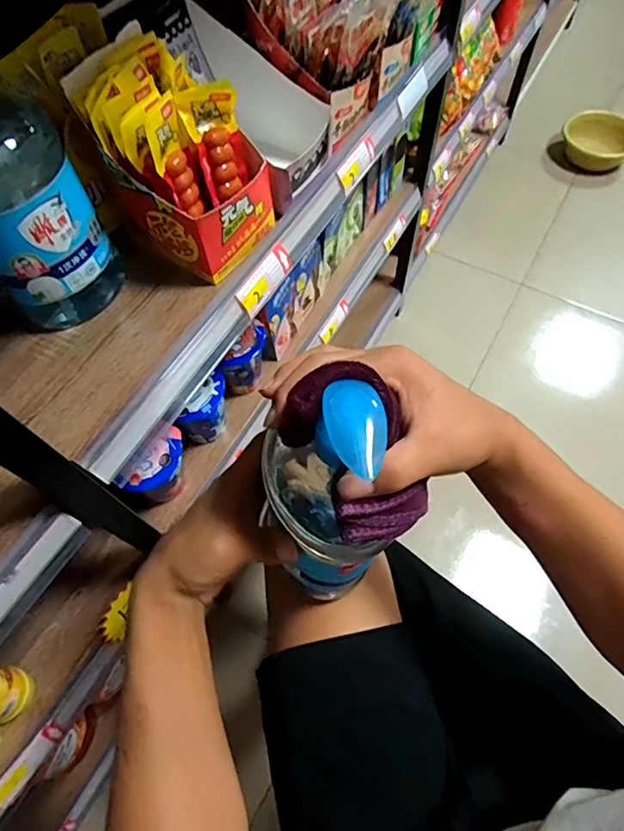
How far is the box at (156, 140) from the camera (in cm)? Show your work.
Edge pixels: (119, 33), (234, 267)
Real size ≈ 27.1 cm
Size in pixels = √((234 - 119)² + (267 - 33)²) = 261 px
Focal length ≈ 480 px
Distance from the camera = focal length · real size / size in pixels = 480 · 27.1 / 261 = 49.8 cm
